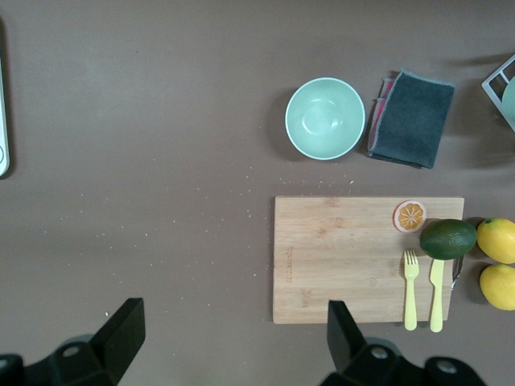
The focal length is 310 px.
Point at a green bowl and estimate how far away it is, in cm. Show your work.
Location: (324, 120)
Edges: (325, 77), (325, 159)
Size in pixels = 159 − 77 = 82 px
Physical size ≈ 12.1 cm
Distance = focal length × physical size ÷ size in pixels = 310 × 12.1 ÷ 82 = 45.7 cm
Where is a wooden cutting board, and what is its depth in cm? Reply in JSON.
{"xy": [339, 245], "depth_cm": 54.0}
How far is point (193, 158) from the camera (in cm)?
51.9
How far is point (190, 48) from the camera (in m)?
0.486
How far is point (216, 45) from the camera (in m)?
0.486
